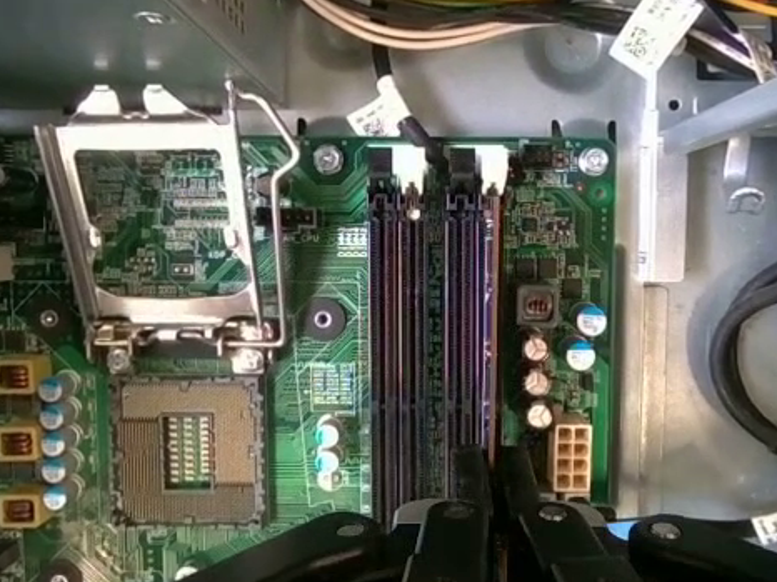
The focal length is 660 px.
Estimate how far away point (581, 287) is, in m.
0.18
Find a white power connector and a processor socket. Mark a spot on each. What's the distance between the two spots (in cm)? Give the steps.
White power connector: pixel (572, 459), depth ≈ 17.4 cm
Processor socket: pixel (185, 452), depth ≈ 18.2 cm
Offset across the image ≈ 10.6 cm
Depth offset = 18.2 − 17.4 = 0.8 cm
Distance = √(offset across the image² + depth offset²) = √(10.6² + 0.8²) = 10.6 cm
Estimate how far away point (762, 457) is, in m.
0.20
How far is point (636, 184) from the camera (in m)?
0.19
